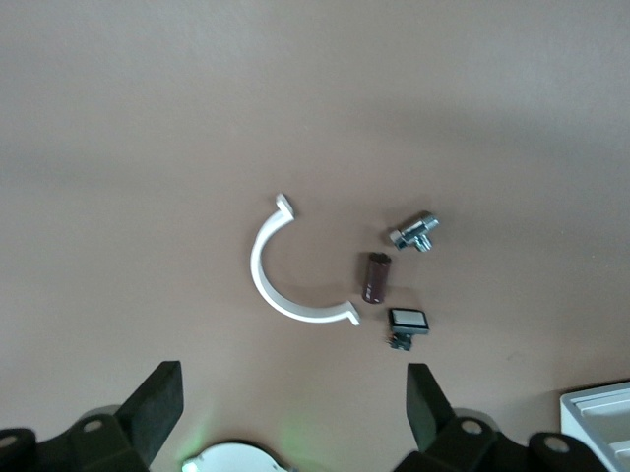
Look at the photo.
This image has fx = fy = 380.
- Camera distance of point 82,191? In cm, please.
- 45.7 centimeters.
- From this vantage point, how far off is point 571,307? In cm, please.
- 52.1 centimeters.
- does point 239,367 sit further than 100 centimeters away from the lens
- No.
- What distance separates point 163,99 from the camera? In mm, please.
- 413 millimeters.
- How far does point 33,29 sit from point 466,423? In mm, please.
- 508 millimeters.
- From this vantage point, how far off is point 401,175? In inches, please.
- 17.5 inches.
